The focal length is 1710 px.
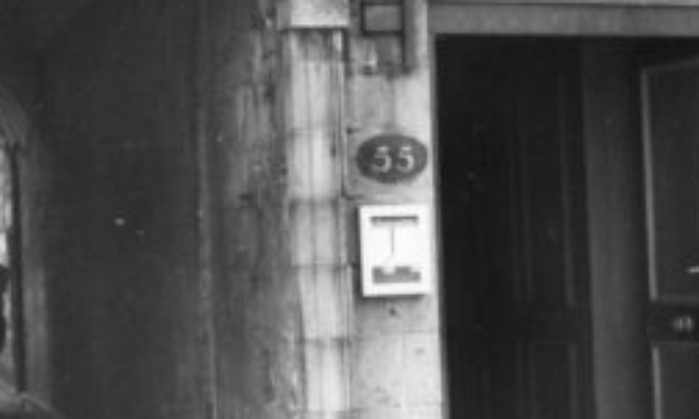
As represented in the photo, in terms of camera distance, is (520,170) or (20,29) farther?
(20,29)

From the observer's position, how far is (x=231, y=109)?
9584 mm

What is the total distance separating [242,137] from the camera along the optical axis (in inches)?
366

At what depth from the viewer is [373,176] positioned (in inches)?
306

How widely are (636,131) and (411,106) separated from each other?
1.92 metres

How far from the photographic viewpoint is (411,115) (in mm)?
7851

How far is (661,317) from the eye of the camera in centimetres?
918

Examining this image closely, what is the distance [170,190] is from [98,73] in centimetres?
315

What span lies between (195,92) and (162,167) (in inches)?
49.9

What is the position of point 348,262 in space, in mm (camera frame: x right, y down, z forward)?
(-5, 237, 7765)

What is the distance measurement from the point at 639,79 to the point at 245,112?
7.05 feet

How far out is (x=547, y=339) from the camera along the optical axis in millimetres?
10138

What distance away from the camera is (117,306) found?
1349 centimetres

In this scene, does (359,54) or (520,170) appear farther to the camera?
(520,170)

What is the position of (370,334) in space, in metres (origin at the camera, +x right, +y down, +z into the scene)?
(0.10, 0.56, 7.79)

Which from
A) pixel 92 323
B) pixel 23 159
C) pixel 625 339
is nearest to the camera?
pixel 625 339

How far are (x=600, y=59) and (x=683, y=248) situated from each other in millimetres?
1279

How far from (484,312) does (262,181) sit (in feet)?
9.04

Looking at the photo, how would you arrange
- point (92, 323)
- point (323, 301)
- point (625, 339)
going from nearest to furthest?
point (323, 301) → point (625, 339) → point (92, 323)

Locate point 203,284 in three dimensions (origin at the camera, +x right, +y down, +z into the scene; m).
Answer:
(-0.86, 0.44, 10.31)

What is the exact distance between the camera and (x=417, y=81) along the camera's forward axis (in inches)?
309

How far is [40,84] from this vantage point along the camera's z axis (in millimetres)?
17851

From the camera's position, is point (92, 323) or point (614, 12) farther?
point (92, 323)
